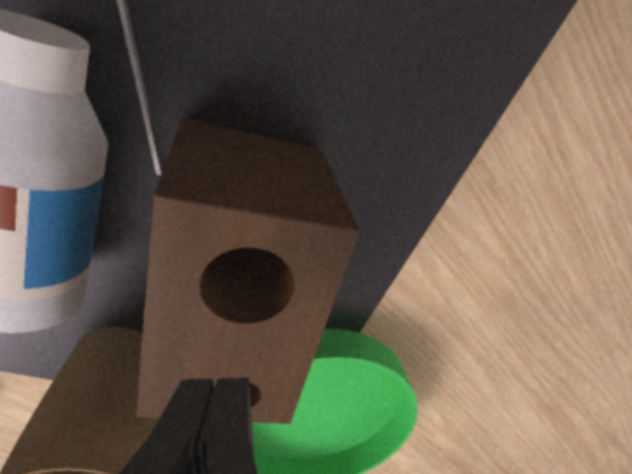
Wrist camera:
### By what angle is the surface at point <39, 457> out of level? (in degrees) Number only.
88

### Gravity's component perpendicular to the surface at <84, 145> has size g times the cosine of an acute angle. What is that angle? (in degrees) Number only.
67

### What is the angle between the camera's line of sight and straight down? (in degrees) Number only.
31

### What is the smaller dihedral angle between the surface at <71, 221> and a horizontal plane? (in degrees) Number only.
54

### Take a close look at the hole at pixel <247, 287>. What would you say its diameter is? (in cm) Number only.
3

